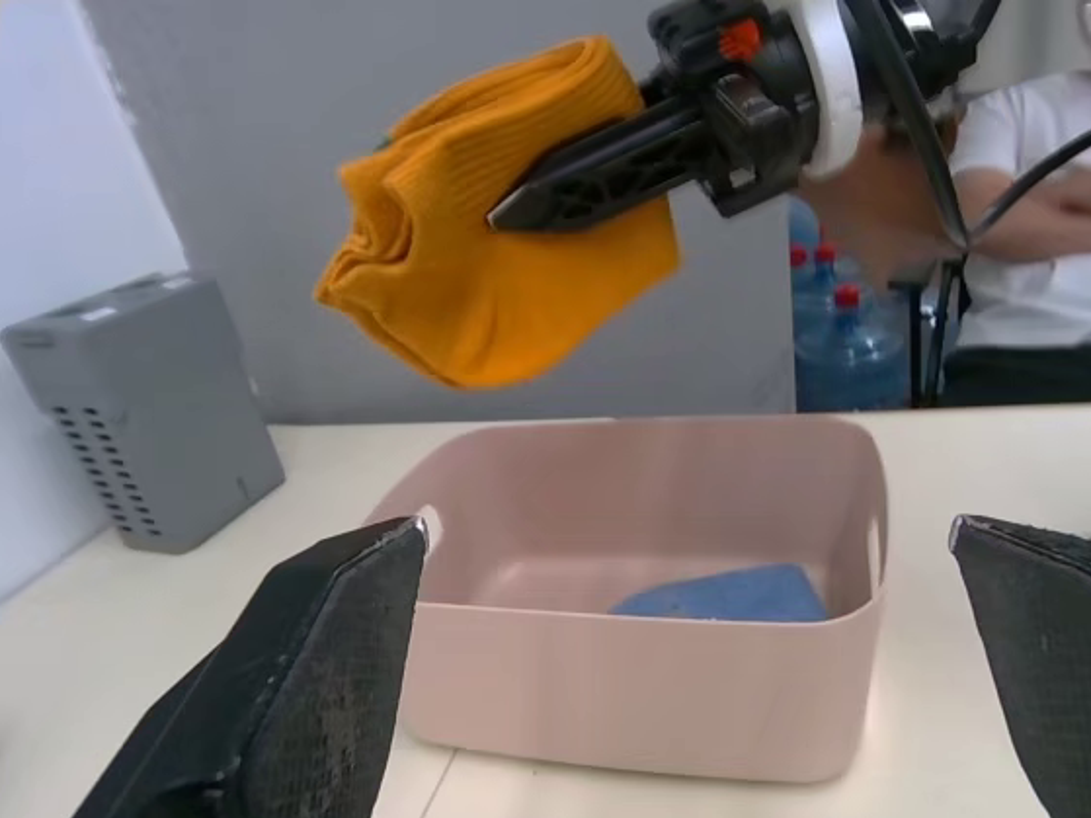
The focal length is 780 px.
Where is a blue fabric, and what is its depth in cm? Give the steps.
Pixel: (767, 594)
Edges: (639, 593), (816, 593)
Size in the image = 816 - 639 = 177 px
Physical size ≈ 9.2 cm
Depth = focal length * physical size / size in the image = 780 * 9.2 / 177 = 40.5 cm
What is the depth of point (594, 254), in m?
0.257
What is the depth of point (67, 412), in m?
0.546
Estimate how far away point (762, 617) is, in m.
0.379
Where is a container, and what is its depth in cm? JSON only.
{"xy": [565, 692], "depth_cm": 31.5}
